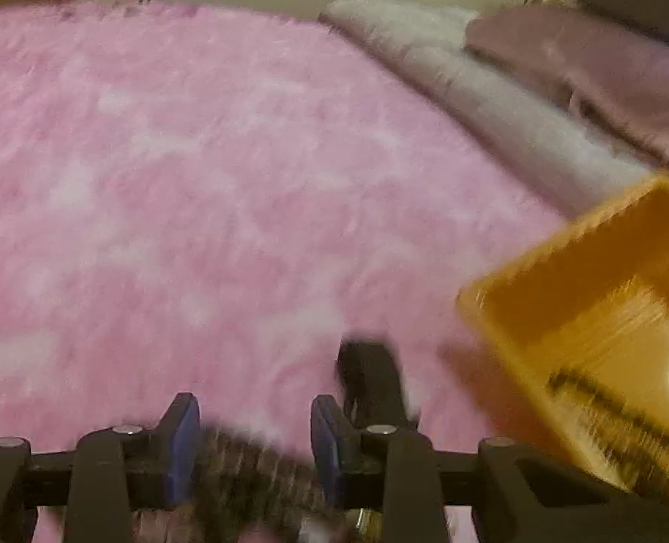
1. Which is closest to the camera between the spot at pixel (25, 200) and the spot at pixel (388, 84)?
spot at pixel (25, 200)
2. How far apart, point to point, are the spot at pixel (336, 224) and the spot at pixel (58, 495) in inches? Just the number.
16.3
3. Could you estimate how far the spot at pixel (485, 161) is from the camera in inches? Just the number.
28.0
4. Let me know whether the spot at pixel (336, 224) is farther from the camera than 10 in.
Yep.
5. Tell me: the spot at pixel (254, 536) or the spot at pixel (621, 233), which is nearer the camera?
spot at pixel (254, 536)
